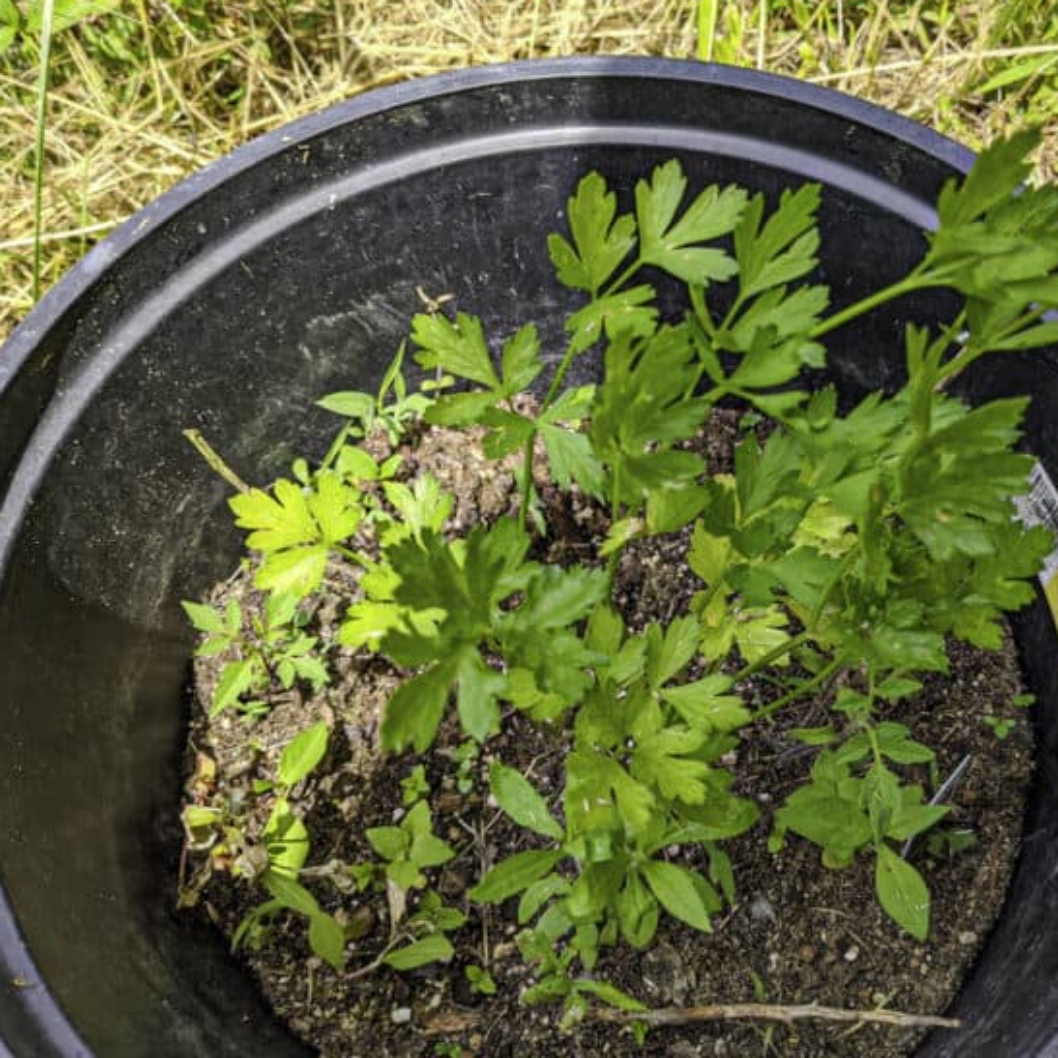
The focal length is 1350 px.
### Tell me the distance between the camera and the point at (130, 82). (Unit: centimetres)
roughly 54.2 cm

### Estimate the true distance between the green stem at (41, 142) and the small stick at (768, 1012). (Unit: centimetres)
roughly 34.9 cm

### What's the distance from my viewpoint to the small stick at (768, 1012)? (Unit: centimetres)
roughly 38.9 cm

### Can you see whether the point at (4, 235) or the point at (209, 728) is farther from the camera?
the point at (4, 235)

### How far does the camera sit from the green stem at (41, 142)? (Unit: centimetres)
roughly 42.6 cm

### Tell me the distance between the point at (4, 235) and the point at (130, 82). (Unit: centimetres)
roughly 7.9 cm

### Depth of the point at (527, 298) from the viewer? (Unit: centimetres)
roughly 47.3 cm

